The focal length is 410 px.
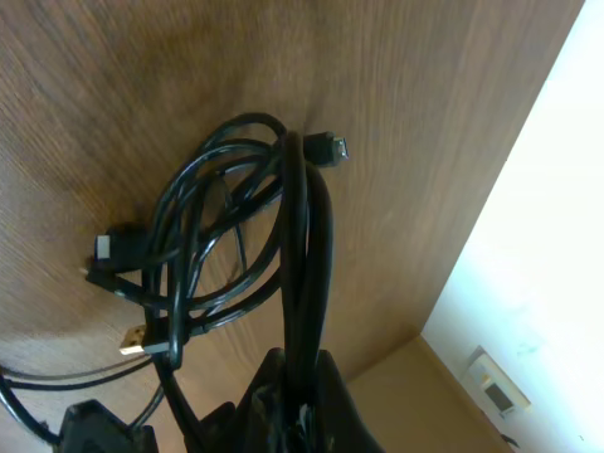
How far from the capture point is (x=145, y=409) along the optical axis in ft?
1.585

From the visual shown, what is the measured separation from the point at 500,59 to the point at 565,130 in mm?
148

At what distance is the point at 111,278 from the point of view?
265 millimetres

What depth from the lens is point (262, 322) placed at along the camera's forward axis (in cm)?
48.5

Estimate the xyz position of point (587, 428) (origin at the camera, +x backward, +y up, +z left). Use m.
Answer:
(-0.654, -0.330, -0.466)

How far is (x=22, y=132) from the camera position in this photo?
190 millimetres

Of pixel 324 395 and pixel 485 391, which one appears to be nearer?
pixel 324 395

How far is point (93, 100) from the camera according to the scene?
197mm

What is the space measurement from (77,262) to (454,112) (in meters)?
0.334

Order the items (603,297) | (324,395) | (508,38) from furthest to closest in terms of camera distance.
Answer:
(603,297) → (508,38) → (324,395)

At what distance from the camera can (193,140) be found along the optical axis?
24.4cm

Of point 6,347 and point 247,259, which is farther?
point 247,259

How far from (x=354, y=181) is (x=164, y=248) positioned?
18.3cm

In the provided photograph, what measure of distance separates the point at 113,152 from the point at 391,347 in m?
0.907

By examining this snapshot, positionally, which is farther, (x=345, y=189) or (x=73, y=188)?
(x=345, y=189)

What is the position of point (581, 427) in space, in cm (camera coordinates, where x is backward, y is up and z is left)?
(-66.5, -33.3, -46.5)

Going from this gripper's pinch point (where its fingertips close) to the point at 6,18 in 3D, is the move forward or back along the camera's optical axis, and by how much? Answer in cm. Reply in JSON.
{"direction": "forward", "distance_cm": 6.3}

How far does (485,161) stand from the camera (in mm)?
491

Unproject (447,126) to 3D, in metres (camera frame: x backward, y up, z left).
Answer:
(-0.387, 0.095, -0.138)

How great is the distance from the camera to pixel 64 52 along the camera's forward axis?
0.176 metres

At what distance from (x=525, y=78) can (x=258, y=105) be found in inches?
11.74

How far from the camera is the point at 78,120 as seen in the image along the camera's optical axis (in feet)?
0.658

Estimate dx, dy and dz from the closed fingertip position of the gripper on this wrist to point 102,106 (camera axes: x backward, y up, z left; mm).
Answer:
(-106, 93, 98)

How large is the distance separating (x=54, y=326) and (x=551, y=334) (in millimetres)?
657

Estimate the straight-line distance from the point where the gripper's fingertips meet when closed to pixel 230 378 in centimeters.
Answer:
50.7

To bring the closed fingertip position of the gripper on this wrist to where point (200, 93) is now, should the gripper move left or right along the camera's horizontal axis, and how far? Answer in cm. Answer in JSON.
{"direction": "left", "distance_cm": 5.6}

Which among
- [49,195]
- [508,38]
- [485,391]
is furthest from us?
[485,391]
